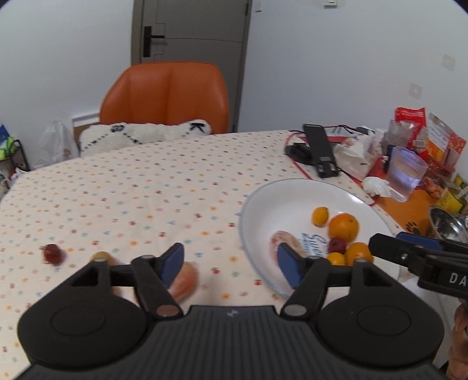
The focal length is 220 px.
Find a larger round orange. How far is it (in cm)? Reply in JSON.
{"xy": [343, 226], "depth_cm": 23.9}
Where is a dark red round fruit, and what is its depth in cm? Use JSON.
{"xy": [337, 244], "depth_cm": 22.9}
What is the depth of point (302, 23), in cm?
89.1
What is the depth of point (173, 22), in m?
1.12
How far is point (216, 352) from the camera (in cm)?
4.3
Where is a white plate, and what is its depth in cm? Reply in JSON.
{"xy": [283, 205], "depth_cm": 28.8}
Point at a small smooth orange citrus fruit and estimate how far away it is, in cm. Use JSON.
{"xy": [319, 218], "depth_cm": 27.1}
